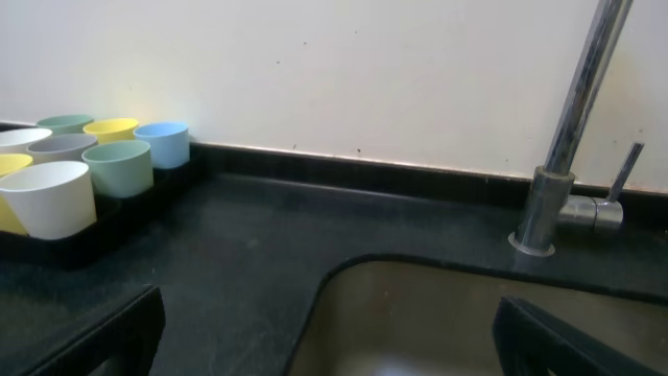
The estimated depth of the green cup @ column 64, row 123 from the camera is 56 cm.
